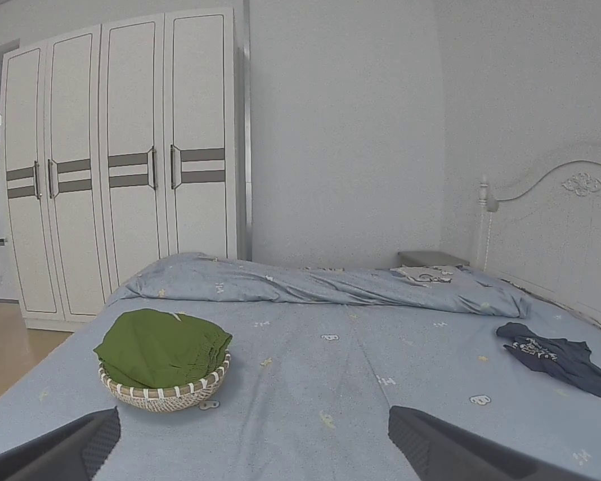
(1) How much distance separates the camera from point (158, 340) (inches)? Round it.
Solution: Its depth is about 23 in.
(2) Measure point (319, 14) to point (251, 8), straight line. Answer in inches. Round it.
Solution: It comes to 20 in.
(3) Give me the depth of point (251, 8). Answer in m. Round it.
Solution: About 1.87 m from the camera.
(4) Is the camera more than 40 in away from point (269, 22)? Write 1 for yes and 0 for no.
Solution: 1
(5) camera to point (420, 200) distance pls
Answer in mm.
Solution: Roughly 2272 mm from the viewpoint.
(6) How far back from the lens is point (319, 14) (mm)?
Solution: Approximately 1956 mm.
